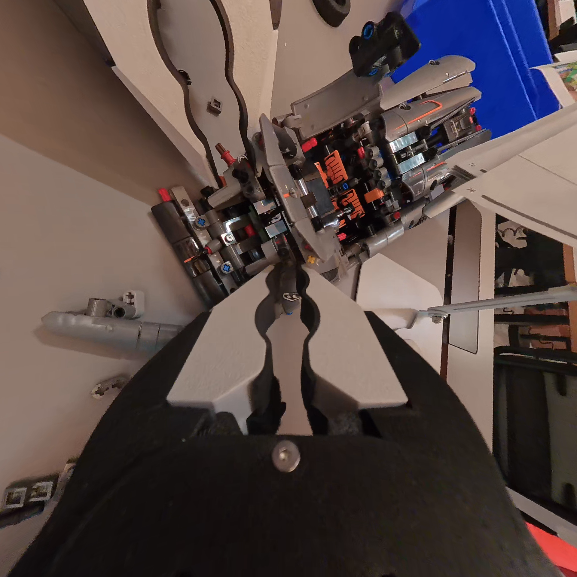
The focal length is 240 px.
### Which one's further back, the point at column 120, row 479 or the point at column 420, row 325?
The point at column 420, row 325.

### Which one's further back, the point at column 265, row 72 or the point at column 265, row 261?
The point at column 265, row 261.

### Which one's further back, the point at column 164, row 283 or the point at column 385, row 6?
The point at column 385, row 6.

### How far away does the point at column 344, row 159 sit from the point where this was shot?
About 0.187 m.

